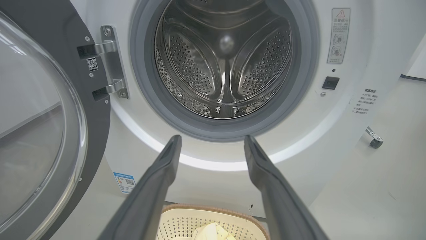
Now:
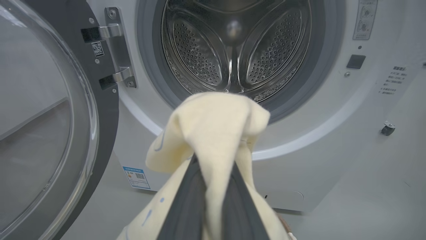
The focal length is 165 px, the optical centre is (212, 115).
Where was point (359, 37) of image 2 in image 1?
[333, 61]
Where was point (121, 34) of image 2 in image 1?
[116, 50]
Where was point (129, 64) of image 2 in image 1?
[122, 77]
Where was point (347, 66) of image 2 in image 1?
[323, 87]
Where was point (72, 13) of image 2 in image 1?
[69, 33]
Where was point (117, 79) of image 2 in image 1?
[110, 90]
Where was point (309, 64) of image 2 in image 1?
[288, 84]
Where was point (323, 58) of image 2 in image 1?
[300, 78]
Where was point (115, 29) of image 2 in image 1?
[109, 45]
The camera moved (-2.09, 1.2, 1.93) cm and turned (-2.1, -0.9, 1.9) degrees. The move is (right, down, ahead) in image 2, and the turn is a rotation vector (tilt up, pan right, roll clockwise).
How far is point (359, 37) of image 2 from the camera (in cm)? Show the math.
In image 1: (333, 61)
Lens distortion: too large to triangulate
Depth by eye: about 22.3 cm
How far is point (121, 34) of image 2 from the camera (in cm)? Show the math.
In image 1: (116, 50)
Lens distortion: small
Without the rotation = (116, 50) rotated by (2.1, 0.9, -1.9) degrees = (116, 47)
Parallax in y = 47 - 34 = 13 px
Pixels from centre = 47 - 115 = -68 px
Depth = (focal length * move down - pixels from centre * move ahead) / parallax = (165 * 1.2 - (-68) * 1.93) / 13 = (198 - (-131.24)) / 13 = 329.24 / 13 = 25.3 cm
